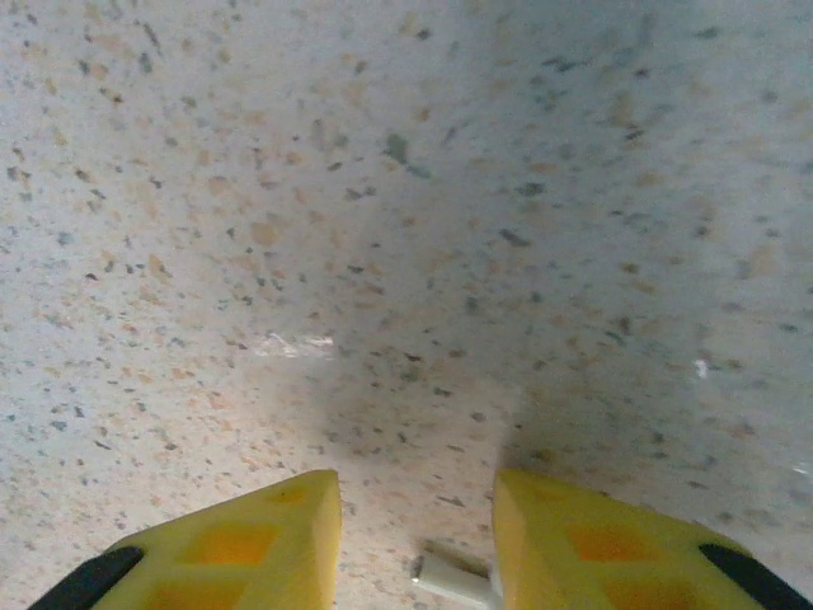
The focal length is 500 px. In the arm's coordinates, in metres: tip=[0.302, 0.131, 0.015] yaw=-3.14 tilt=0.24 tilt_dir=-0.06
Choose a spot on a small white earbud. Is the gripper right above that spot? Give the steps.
Small white earbud: pixel (454, 581)
Spot straight below the gripper: (421, 475)
Offset right in the image ≈ 0.007 m
Offset up in the image ≈ -0.031 m
Image right, in the arm's axes = (cos(yaw), sin(yaw)) = (cos(-3.14), sin(-3.14)) = (-1.000, -0.002)
Image up, in the arm's axes = (-sin(yaw), cos(yaw)) = (0.002, -1.000)
Move = offset right · image right + offset up · image up = 0.007 · (-1.000, -0.002) + (-0.031) · (0.002, -1.000) = (-0.007, 0.031) m
New position = tip + move = (0.302, 0.131) + (-0.007, 0.031) = (0.295, 0.162) m
Length of the move = √((-0.007)² + 0.031²) = 0.032 m
Lined up (within 0.02 m)? 0.032 ≥ 0.02, so no
